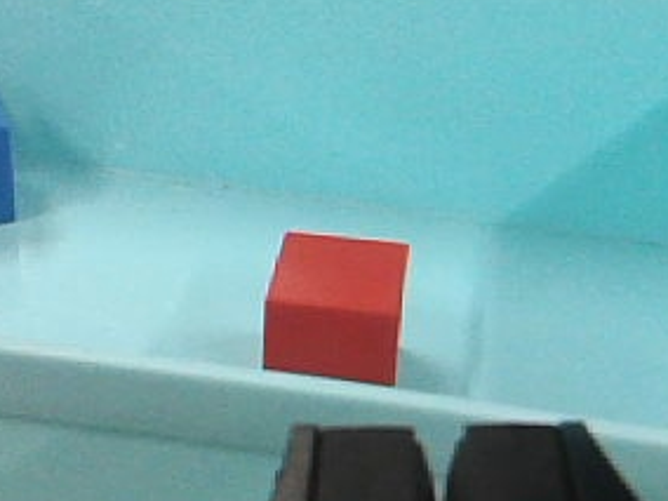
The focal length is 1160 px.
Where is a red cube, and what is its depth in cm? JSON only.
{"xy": [332, 318], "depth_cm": 29.5}
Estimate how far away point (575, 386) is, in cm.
33.9
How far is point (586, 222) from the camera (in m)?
0.411
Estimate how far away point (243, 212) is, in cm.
40.0
